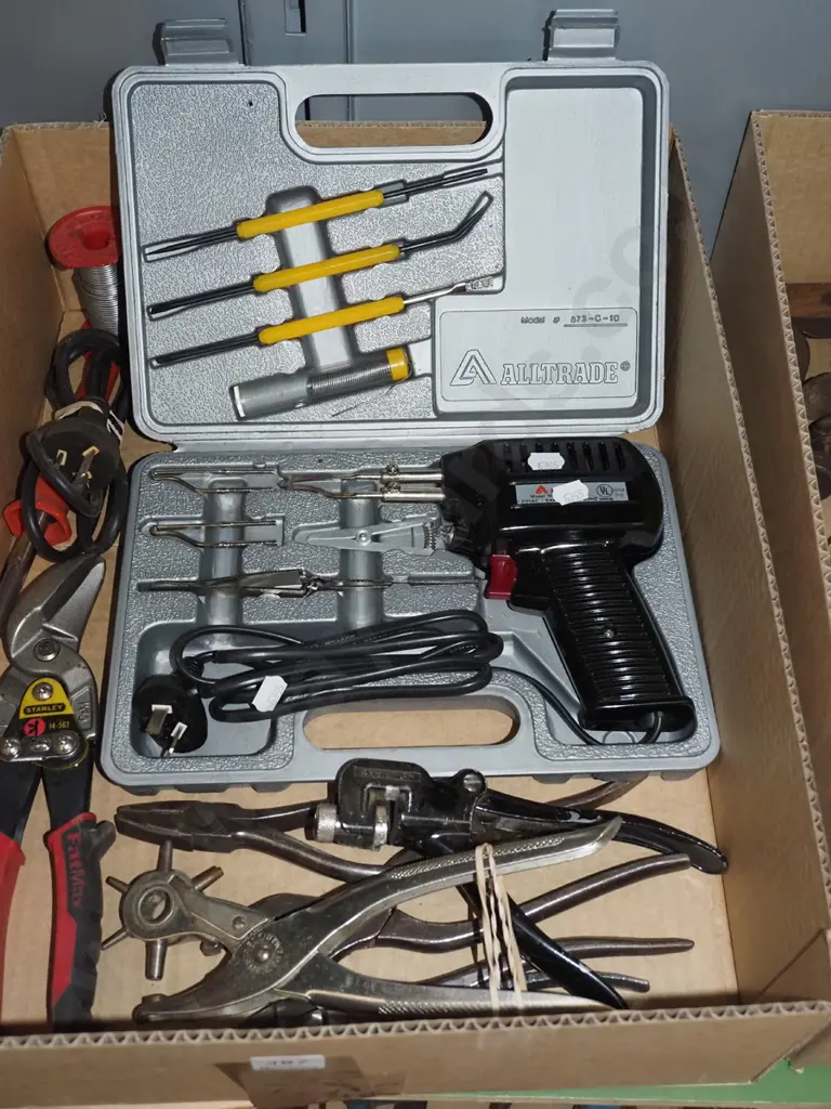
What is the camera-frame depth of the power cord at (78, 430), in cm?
66.8
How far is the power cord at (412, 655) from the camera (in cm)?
55.7
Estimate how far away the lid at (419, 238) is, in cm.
62.1
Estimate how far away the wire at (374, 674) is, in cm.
55.7
